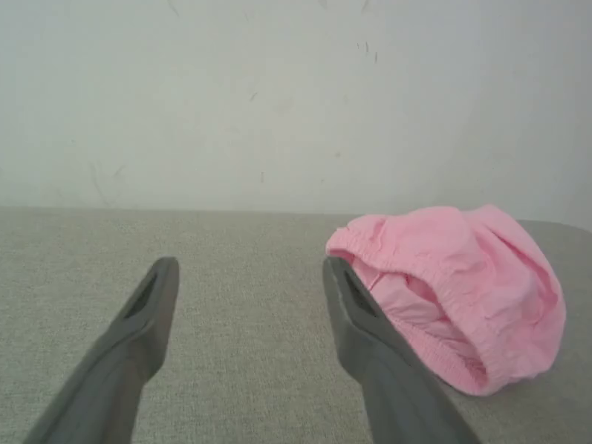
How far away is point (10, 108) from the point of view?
48.2cm

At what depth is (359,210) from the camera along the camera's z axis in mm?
705

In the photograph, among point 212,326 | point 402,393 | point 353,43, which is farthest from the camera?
point 353,43

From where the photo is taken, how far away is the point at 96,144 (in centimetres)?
53.4

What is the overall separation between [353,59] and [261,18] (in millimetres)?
153

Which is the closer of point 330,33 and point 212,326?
point 212,326

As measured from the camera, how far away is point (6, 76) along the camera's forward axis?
463 millimetres

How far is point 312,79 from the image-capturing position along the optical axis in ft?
1.88

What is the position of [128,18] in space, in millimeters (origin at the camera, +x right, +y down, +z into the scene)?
(-222, -272, 473)

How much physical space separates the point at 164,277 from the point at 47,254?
0.29m

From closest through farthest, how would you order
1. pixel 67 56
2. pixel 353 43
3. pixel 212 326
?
pixel 212 326 < pixel 67 56 < pixel 353 43

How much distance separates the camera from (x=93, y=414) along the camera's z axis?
5.7 centimetres

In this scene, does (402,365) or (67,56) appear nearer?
(402,365)

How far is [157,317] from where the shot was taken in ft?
0.27

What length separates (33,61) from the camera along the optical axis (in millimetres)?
465

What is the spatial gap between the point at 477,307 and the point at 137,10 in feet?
1.71

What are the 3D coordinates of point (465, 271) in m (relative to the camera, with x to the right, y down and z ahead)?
(0.110, 0.033, 0.243)

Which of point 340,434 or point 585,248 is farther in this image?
point 585,248

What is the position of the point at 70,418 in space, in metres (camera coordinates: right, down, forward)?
(-0.038, 0.033, 0.056)

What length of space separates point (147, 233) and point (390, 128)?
0.45m

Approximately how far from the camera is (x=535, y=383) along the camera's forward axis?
10.84 inches

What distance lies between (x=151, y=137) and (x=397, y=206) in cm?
46.3

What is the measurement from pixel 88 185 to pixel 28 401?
442 mm
